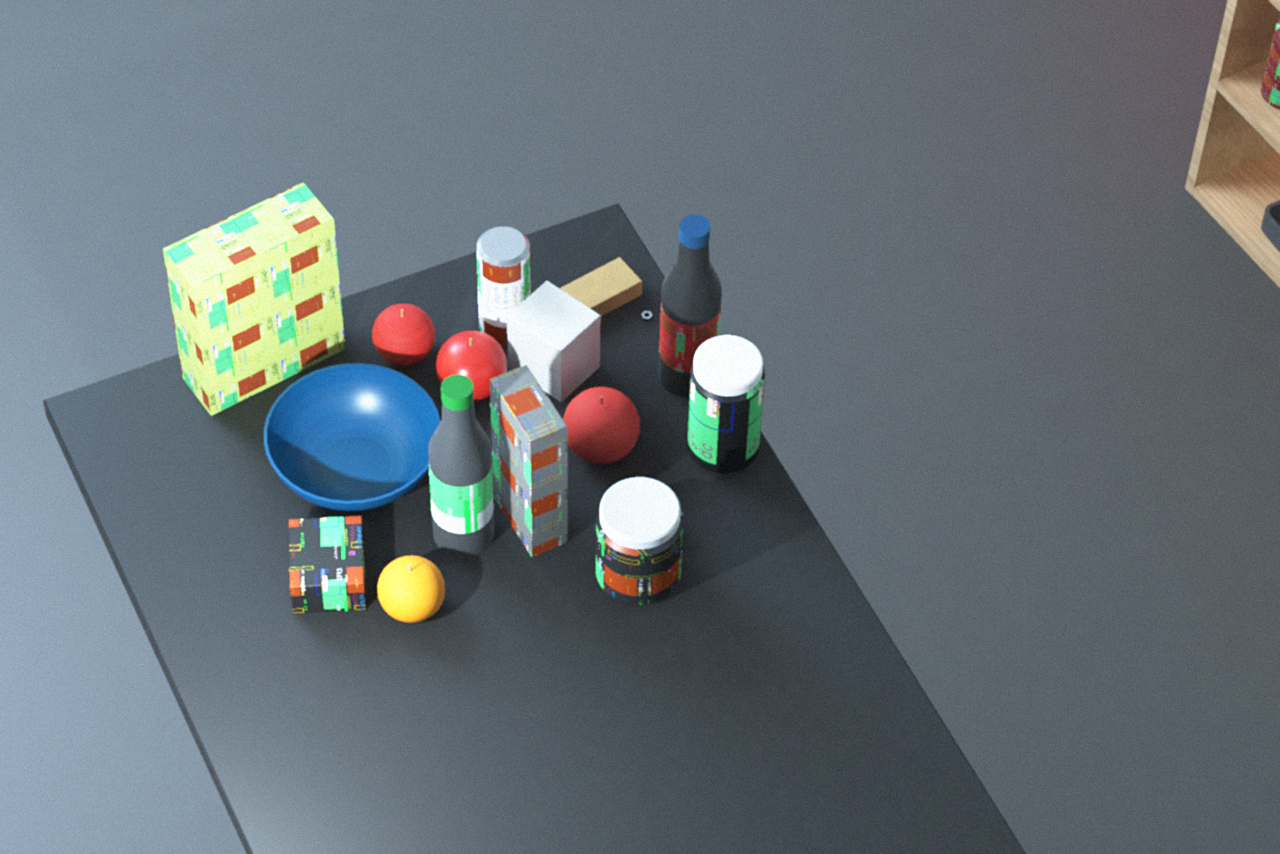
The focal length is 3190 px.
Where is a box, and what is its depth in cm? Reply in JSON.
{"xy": [327, 564], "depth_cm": 306.8}
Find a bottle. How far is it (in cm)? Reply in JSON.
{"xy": [688, 305], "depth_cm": 314.8}
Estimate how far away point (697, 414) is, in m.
3.141
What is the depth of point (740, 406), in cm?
311.1
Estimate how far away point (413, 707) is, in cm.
302.5
